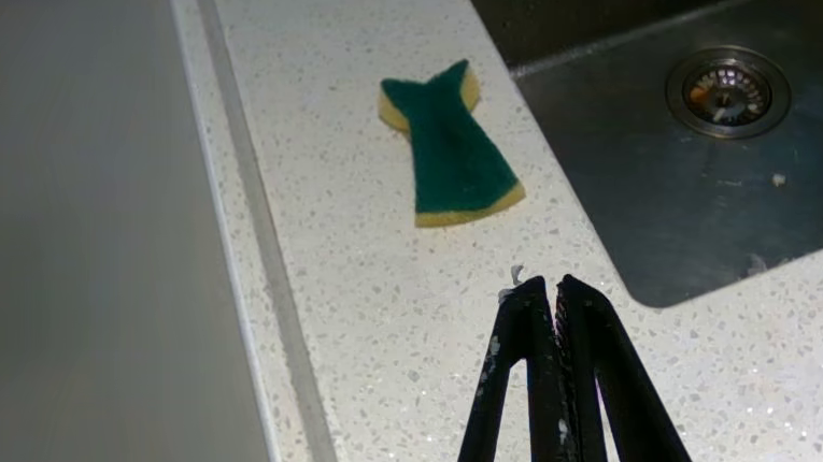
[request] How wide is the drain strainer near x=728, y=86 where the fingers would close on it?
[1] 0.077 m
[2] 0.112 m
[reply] [2] 0.112 m
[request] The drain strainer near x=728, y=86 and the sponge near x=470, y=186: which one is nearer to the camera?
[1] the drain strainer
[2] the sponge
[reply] [2] the sponge
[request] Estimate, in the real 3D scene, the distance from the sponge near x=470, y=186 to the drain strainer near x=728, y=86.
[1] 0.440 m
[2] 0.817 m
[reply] [1] 0.440 m
